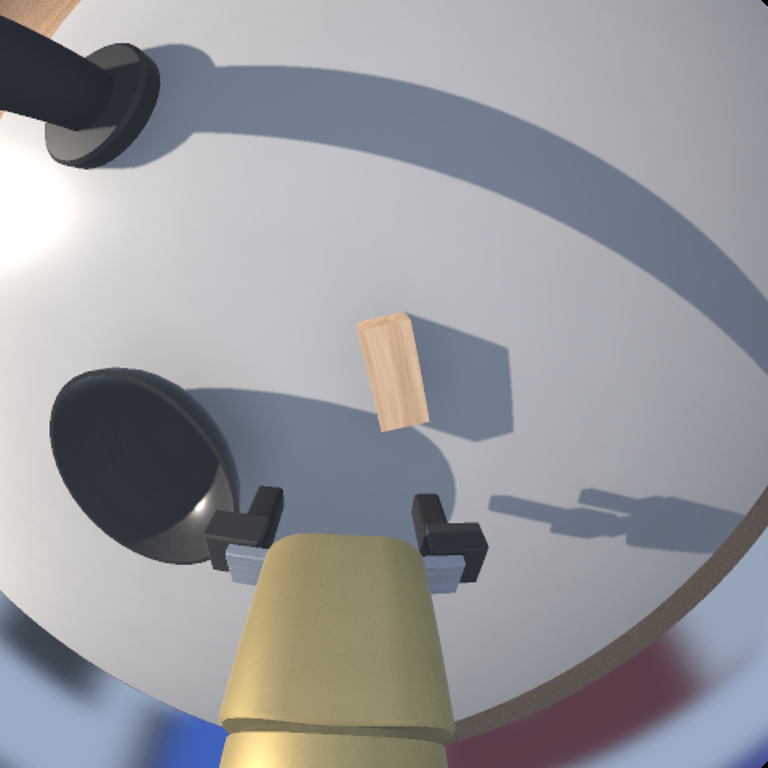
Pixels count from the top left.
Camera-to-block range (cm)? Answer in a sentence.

The picture puts the block at a depth of 17.1 cm.

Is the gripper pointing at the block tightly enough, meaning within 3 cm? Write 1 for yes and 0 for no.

0

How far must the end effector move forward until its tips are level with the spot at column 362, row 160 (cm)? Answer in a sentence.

The axial distance from the jaws to the spot at column 362, row 160 is 5.0 cm.

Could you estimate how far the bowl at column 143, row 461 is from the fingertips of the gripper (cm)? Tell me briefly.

The bowl sits 16.1 cm from the gripper's fingertips.

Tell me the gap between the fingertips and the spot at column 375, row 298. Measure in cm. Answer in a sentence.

The distance from the fingertips to the spot at column 375, row 298 is 10.6 cm.

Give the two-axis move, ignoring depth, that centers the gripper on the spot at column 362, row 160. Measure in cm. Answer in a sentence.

Lining up the fingers on the spot at column 362, row 160 means moving them 0.6 cm right and 16.7 cm up.

